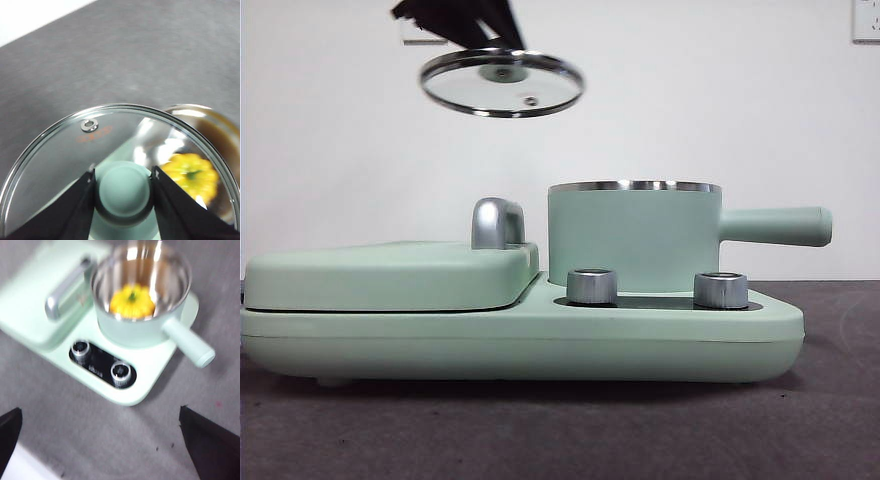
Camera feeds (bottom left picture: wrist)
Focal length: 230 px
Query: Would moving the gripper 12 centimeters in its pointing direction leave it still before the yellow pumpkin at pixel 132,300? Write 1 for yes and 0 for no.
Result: 1
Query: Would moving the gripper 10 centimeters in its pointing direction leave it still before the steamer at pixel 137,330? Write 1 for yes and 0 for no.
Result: 1
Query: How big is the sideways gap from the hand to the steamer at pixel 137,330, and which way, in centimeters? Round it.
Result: Roughly 6 centimeters to the right for the steamer at pixel 137,330.
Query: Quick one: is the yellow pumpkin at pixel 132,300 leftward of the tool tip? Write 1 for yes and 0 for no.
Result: 0
